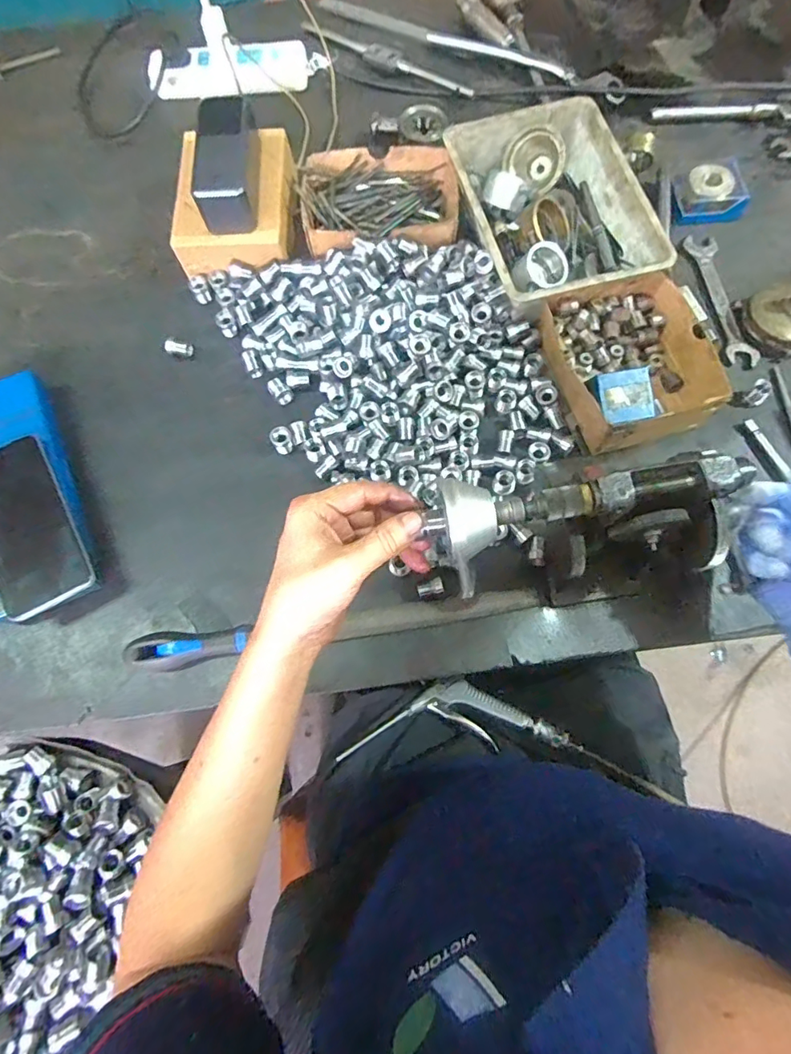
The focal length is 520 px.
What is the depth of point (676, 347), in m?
0.495
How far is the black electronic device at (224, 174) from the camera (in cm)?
54.2
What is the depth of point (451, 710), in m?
0.543
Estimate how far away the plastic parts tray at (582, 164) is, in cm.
55.9
